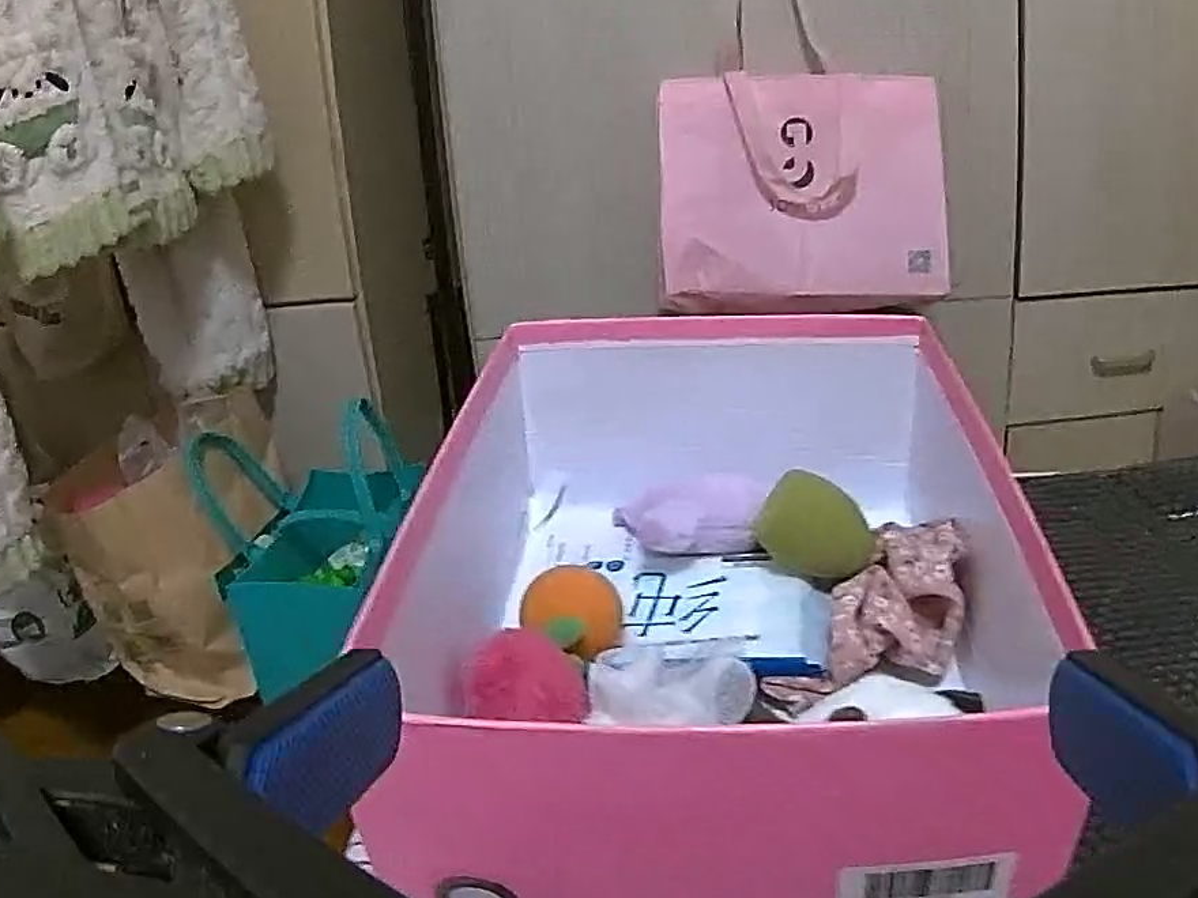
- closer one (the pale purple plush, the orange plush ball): the orange plush ball
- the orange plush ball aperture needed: 1.6 inches
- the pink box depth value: 9.7 inches
